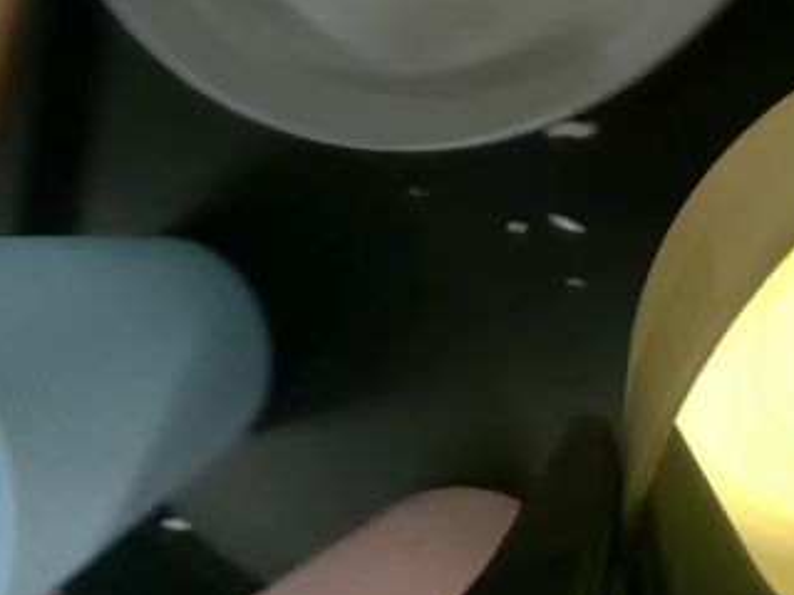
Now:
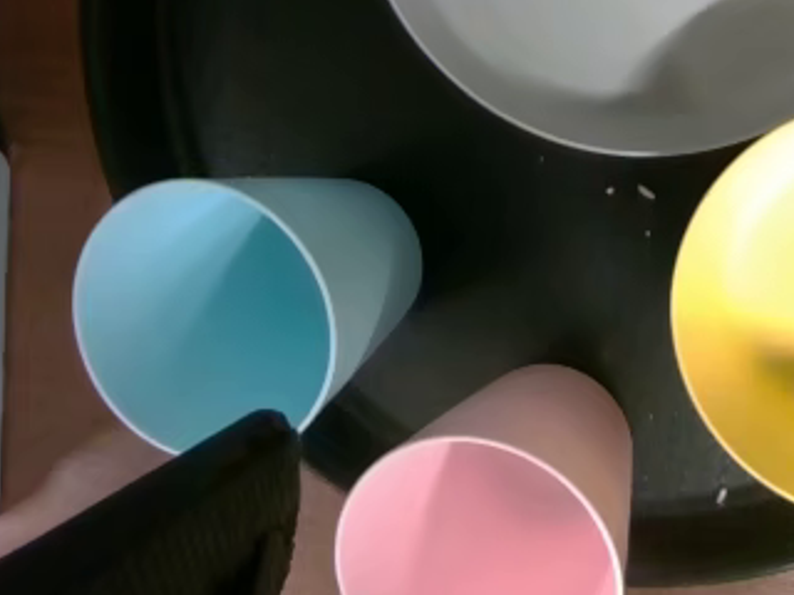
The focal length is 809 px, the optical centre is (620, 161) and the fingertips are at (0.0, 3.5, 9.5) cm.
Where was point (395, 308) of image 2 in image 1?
[197, 438]
